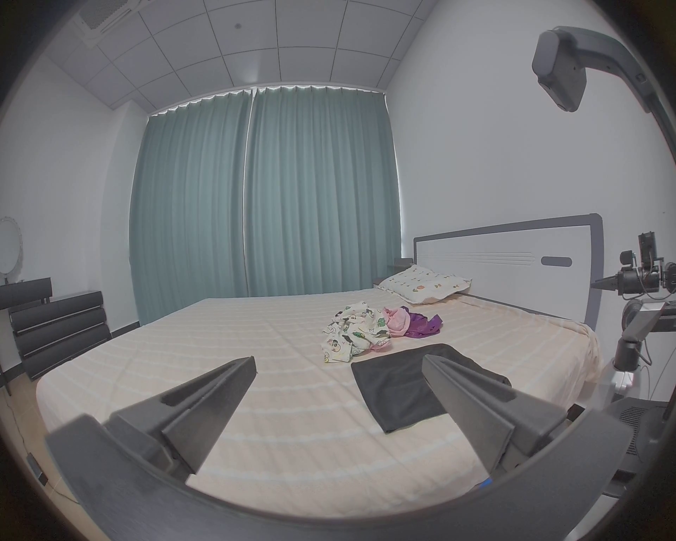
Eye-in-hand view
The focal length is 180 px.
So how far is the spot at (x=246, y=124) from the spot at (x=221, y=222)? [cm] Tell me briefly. Just about 117 centimeters.
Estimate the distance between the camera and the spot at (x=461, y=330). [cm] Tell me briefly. Close to 63 centimeters.
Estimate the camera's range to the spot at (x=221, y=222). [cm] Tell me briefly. Estimated at 165 centimeters.
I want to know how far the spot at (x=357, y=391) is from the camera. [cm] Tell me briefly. That's 38 centimeters.
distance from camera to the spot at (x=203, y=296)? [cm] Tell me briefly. 169 centimeters or so.
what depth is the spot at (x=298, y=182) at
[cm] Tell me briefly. Looks like 176 centimeters.
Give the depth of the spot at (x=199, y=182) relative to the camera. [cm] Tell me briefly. Approximately 156 centimeters.
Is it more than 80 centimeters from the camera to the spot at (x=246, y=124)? yes
